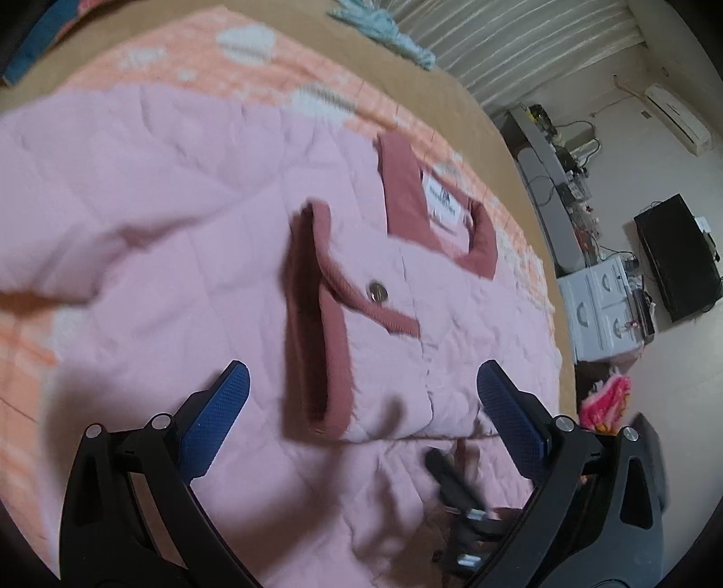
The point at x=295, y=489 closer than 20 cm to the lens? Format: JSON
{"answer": true}
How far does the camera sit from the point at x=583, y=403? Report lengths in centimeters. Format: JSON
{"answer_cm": 87.5}
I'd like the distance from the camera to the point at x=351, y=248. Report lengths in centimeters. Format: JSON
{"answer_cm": 17.2}
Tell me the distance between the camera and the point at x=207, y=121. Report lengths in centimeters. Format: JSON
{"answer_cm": 15.7}
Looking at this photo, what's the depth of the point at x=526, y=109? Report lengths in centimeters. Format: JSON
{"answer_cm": 194.2}
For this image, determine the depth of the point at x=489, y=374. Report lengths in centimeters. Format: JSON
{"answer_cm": 9.8}
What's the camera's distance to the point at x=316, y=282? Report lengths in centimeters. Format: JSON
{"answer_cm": 17.3}
